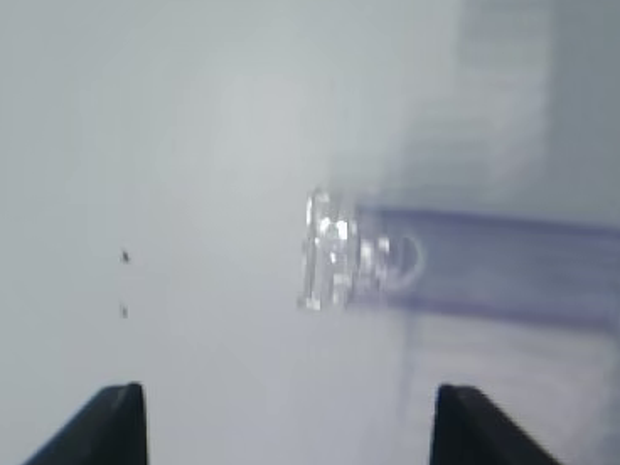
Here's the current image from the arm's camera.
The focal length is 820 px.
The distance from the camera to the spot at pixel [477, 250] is 10.4 inches.
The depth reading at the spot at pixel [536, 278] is 10.4 inches.
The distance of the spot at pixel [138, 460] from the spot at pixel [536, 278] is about 7.1 inches.
